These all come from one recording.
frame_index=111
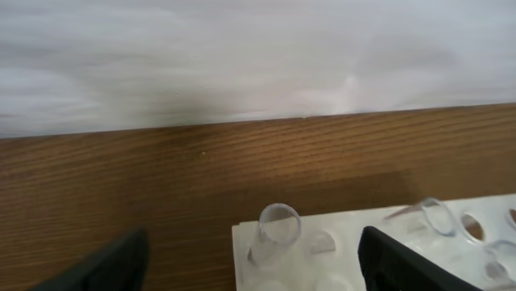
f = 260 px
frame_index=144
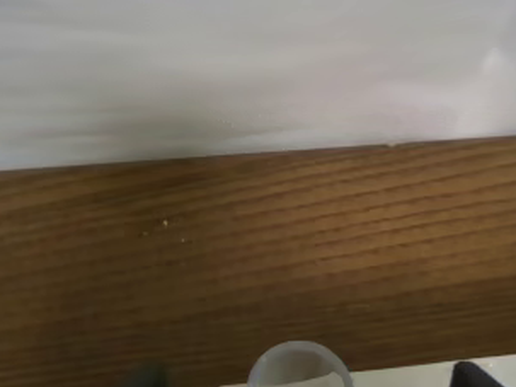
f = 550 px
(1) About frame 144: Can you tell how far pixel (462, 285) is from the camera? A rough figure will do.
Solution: Relative to the camera, pixel (462, 285) sits at a depth of 23 centimeters.
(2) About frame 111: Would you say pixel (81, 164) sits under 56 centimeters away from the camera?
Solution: Yes
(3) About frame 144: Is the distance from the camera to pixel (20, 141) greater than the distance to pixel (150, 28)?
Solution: Yes
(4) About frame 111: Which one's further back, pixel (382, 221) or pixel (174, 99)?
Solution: Of pixel (382, 221) and pixel (174, 99), the one sitting further away is pixel (174, 99).
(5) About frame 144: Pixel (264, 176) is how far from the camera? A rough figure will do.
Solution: From where the picture was taken, pixel (264, 176) is about 27 centimeters away.
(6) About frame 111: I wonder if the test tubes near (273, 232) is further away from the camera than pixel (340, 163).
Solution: No
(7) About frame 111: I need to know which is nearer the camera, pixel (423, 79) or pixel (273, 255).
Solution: When pixel (423, 79) and pixel (273, 255) are compared by distance to the camera, the closer is pixel (273, 255).
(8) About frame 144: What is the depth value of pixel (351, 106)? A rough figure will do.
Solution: Pixel (351, 106) sits 26 centimeters from the camera.
